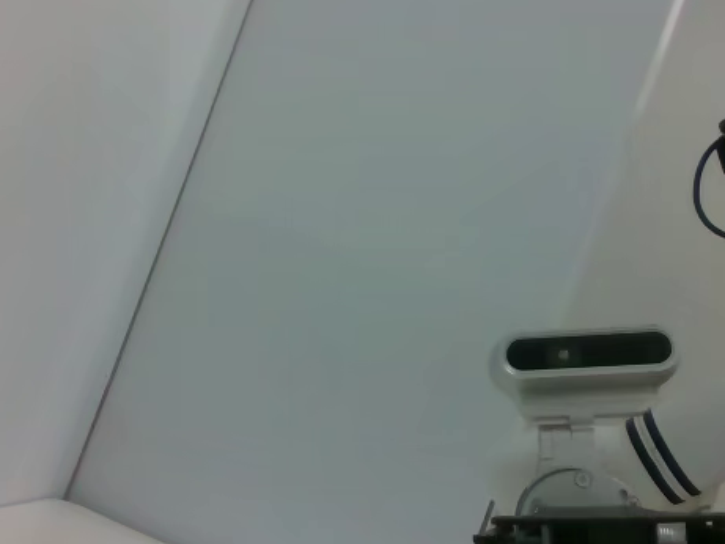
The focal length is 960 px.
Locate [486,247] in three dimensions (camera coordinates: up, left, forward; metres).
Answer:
(0.022, -0.112, 0.868)

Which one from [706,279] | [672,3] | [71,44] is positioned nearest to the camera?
[71,44]

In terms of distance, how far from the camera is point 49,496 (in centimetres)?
90.2

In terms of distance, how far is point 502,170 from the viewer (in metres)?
0.870

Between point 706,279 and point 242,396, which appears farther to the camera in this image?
point 706,279

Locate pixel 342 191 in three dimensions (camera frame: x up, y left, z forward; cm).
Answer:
(7.6, 1.9, 90.0)

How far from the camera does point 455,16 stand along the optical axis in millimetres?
888

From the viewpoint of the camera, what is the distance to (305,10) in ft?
3.016

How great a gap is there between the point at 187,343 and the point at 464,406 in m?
0.273

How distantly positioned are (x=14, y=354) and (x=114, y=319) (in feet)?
0.483

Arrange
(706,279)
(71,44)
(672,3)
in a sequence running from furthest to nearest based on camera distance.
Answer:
1. (706,279)
2. (672,3)
3. (71,44)

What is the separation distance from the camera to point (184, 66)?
864 millimetres

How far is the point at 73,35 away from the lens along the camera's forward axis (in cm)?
69.5

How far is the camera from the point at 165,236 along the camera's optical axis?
93.5 cm

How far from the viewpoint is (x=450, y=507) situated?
859 millimetres

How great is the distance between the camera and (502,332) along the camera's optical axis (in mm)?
860

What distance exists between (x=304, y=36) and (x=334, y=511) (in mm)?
448

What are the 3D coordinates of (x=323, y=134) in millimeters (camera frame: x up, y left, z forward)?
(130, 37, 907)

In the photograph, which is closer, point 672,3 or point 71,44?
point 71,44

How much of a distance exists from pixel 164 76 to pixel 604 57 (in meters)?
0.386

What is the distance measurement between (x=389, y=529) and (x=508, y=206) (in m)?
0.313

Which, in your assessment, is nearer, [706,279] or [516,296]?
[516,296]

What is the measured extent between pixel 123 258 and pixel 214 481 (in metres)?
0.228
